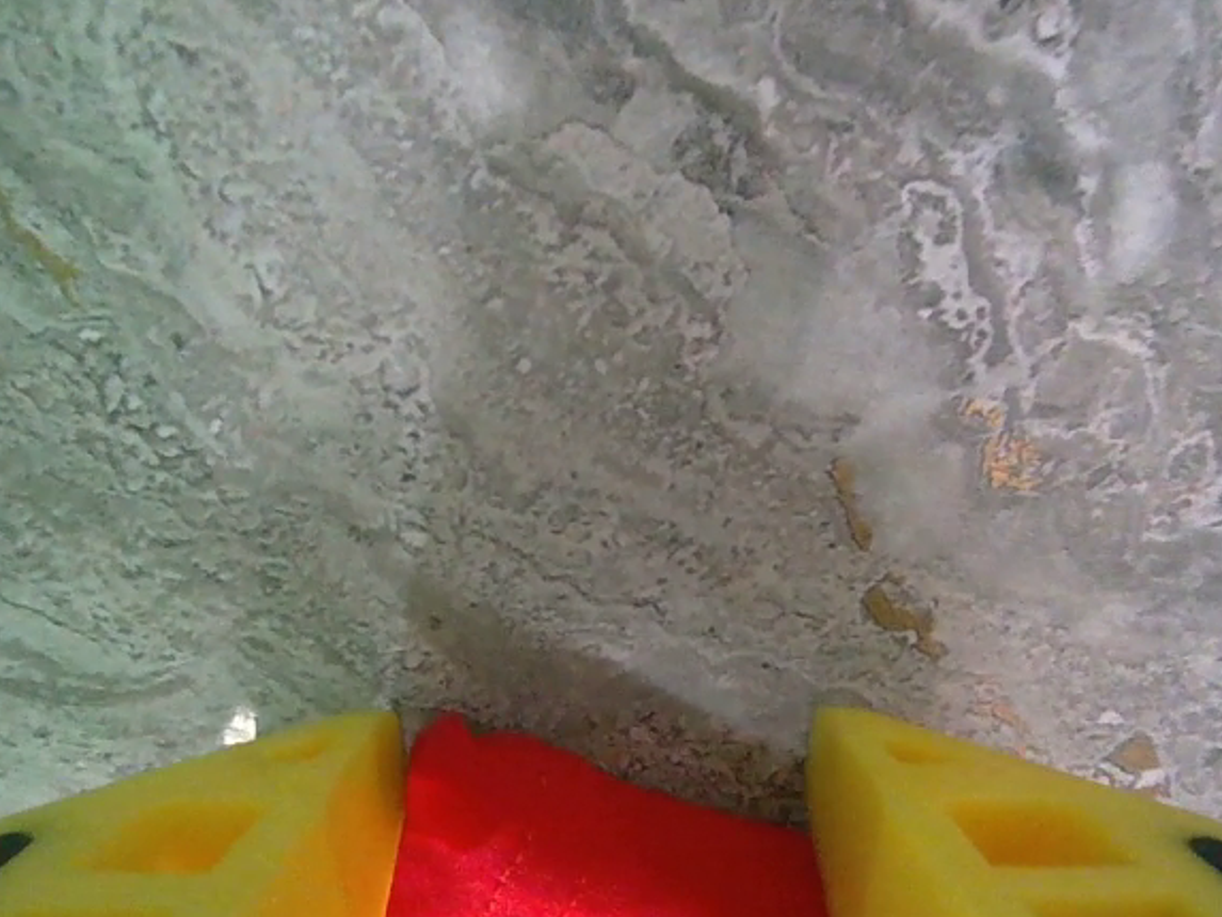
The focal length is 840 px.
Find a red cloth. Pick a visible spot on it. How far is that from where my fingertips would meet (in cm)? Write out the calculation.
Where the fingertips would meet: at (604, 755), depth ≈ 9.3 cm
Red cloth: at (536, 854), depth ≈ 9.0 cm
Forward = object depth - fingertip depth = 9.0 - 9.3 = -0.3 cm
Right of the fingertips ≈ -0.7 cm
Down from the fingertips ≈ 1.0 cm
Total distance = sqrt(forward^2 + right^2 + down^2) = sqrt((-0.3)^2 + (-0.7)^2 + 1.0^2) = 1.3 cm
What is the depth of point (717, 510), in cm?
8.5
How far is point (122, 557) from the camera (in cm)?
8.7
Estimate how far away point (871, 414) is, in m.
0.083
